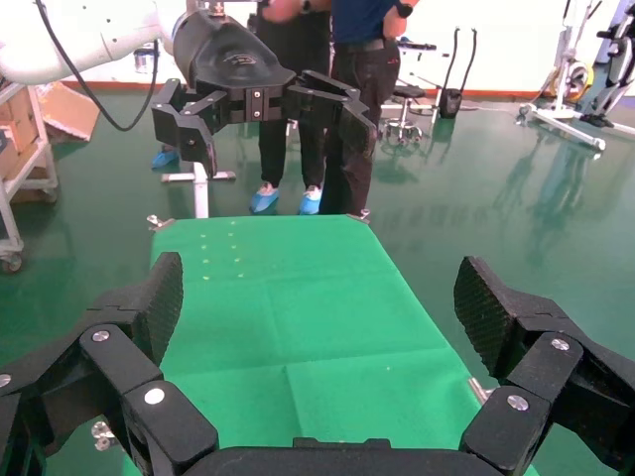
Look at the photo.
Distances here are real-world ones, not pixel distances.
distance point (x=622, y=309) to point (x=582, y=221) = 90.4 cm.
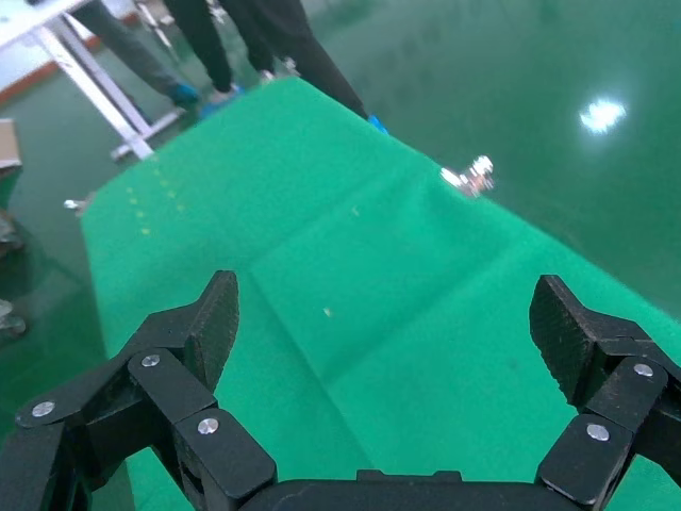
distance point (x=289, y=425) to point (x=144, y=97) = 328.4 cm.
